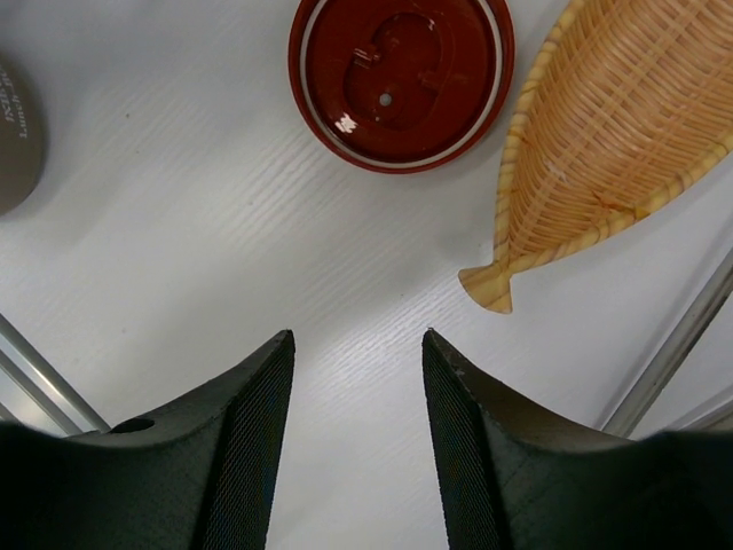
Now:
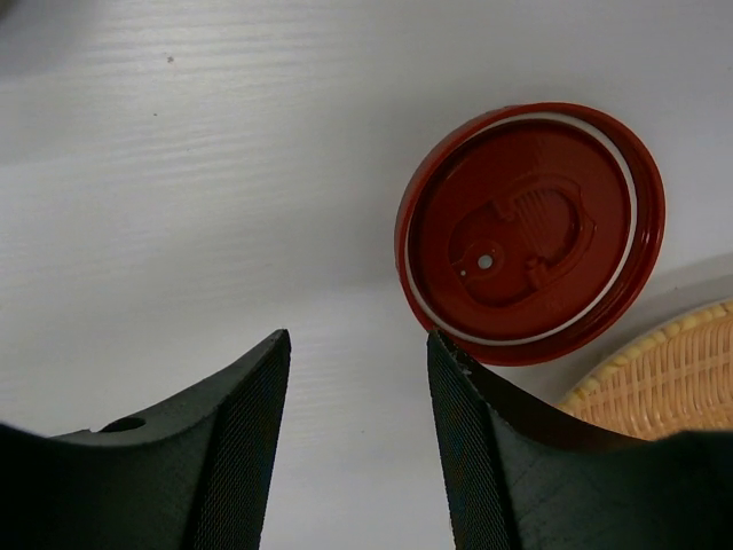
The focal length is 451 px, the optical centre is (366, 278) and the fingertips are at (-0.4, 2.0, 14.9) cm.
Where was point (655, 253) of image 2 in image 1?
out of view
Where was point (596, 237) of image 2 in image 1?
[448, 19]
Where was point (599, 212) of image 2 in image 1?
[433, 4]
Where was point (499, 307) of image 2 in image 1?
[420, 122]
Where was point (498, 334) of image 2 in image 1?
[438, 144]
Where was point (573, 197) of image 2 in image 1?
[409, 9]
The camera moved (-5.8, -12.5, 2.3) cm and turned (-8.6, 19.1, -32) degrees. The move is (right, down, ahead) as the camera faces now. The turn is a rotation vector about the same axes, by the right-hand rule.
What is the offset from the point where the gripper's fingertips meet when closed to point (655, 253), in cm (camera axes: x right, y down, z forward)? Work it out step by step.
Match in image 1: out of view, so can't triangulate
Depth by eye ≈ 19.7 cm
Right of the camera ≈ 12.8 cm
Down from the camera ≈ -1.1 cm
From the fingertips = (right, down, depth) − fingertips = (12.8, -1.1, 19.7) − (-0.4, 2.0, 14.9) = (13.2, -3.1, 4.8) cm
Would closing now pinch that exact spot? no
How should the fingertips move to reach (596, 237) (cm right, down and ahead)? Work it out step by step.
Match in image 1: (448, 19)
Lens distortion: small
Without the rotation = (448, 19) rotated by (8.6, -19.1, 32) degrees = (453, -10)
Parallax in y = -10 − 237 = -247 px
Pixels from centre = -10 − 278 = -288 px
Depth = (focal length × move down − pixels from centre × move ahead) ÷ parallax = (451 × (-12.5) − (-288) × 2.3) ÷ (-247) = (-5637.5 − (-662.4)) ÷ (-247) = -4975.1 ÷ (-247) = 20.1 cm
Right of the camera = (x − centre x) × depth ÷ focal length = (596 − 366) × 20.1 ÷ 451 = 10.3 cm
Down from the camera = (y − centre y) × depth ÷ focal length = (237 − 278) × 20.1 ÷ 451 = -1.8 cm
From the fingertips = (right, down, depth) − fingertips = (10.3, -1.8, 20.1) − (-0.4, 2.0, 14.9) = (10.7, -3.8, 5.2) cm
Would closing now pinch that exact spot? no
